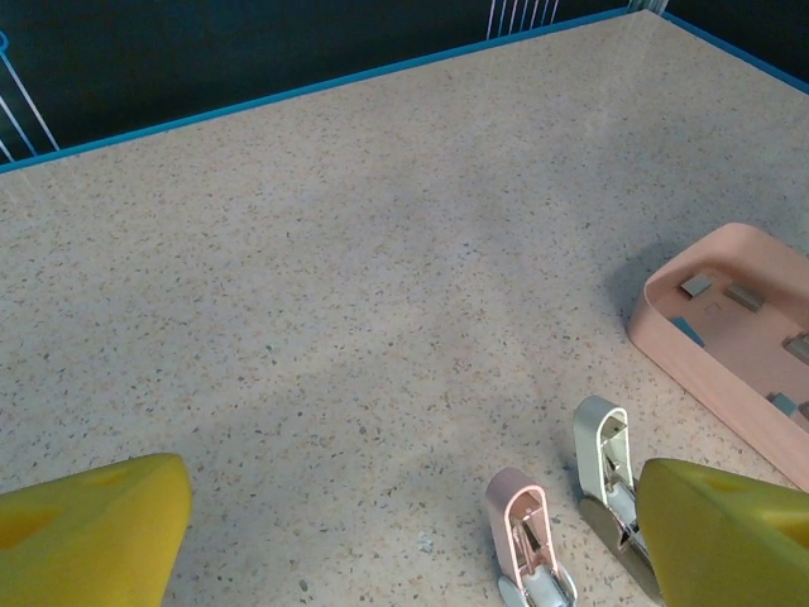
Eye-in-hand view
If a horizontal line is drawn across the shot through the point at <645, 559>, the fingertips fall above it.
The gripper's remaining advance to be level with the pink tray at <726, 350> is 22.4 cm.
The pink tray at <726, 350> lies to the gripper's right.
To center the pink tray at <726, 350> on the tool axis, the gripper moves 21.9 cm to the right and 11.1 cm down.
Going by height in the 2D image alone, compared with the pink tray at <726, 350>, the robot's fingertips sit lower.
